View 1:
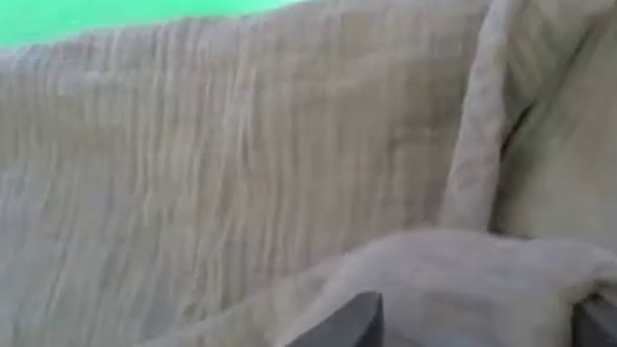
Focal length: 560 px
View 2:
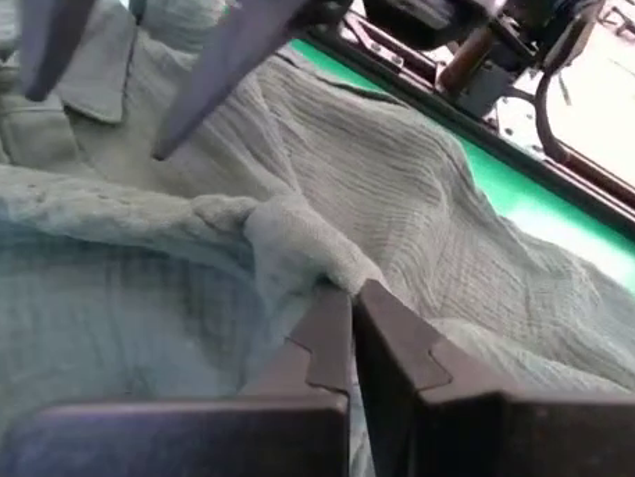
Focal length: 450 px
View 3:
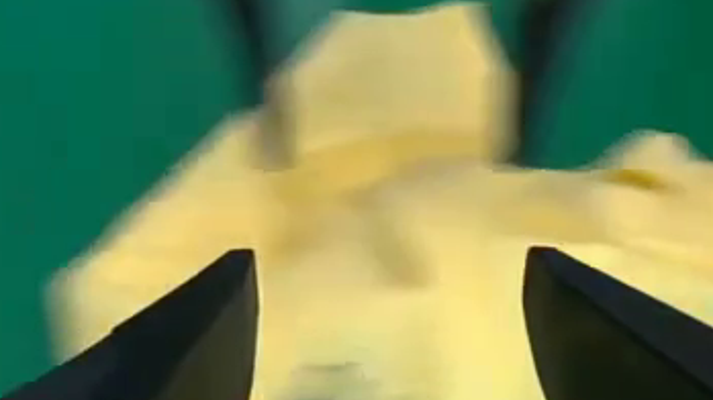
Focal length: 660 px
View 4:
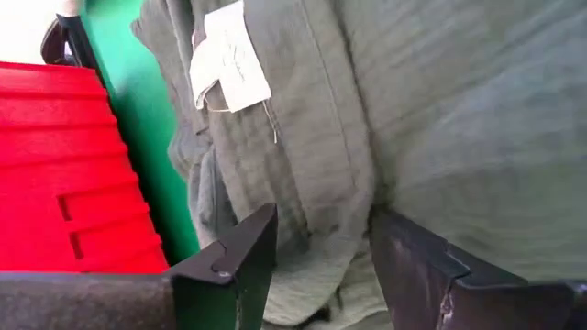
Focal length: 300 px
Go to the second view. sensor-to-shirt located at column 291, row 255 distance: 125 millimeters
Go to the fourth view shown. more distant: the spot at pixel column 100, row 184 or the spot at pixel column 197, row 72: the spot at pixel column 100, row 184
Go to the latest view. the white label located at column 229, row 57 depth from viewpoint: 114 millimeters
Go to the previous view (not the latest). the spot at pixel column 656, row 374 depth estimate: 73 millimeters
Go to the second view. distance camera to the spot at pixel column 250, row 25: 128 millimeters
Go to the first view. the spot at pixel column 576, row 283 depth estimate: 93 millimeters
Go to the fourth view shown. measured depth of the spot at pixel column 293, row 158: 113 millimeters
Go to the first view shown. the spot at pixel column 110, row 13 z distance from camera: 273 millimeters
